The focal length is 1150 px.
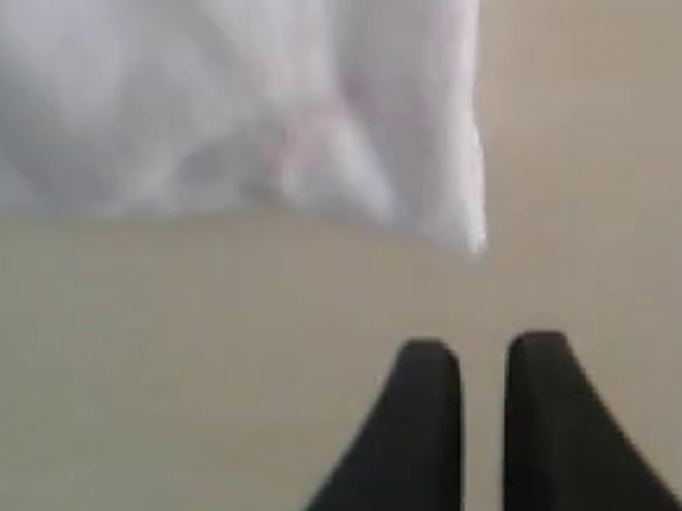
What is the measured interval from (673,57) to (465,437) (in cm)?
7.2

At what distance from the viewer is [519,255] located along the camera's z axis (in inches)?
6.54

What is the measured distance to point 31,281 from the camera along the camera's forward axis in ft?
0.58

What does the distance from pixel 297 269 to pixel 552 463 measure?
0.09 meters

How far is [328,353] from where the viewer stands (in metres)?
0.18

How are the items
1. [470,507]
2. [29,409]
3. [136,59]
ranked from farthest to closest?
[29,409], [136,59], [470,507]

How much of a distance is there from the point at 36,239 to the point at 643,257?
88 mm

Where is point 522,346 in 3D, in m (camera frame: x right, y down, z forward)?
(0.018, 0.009, 0.115)

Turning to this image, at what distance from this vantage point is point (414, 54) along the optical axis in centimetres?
15.2

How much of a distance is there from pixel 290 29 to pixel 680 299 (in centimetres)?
6.8

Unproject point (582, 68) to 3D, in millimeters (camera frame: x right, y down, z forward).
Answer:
(32, -25, 149)

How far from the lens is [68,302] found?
0.586ft

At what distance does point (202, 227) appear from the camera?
0.17 metres

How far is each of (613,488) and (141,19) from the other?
0.09 metres

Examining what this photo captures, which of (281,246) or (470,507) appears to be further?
(281,246)

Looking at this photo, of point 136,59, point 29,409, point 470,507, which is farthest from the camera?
point 29,409

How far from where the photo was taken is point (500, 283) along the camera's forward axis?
0.554 ft

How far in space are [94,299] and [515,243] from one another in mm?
63

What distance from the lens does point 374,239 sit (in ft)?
0.55

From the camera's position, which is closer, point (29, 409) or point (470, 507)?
point (470, 507)

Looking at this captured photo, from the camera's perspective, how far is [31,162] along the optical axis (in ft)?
0.54

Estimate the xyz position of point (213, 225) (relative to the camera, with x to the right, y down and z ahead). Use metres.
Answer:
(-0.018, -0.005, 0.171)

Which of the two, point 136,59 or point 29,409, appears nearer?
point 136,59
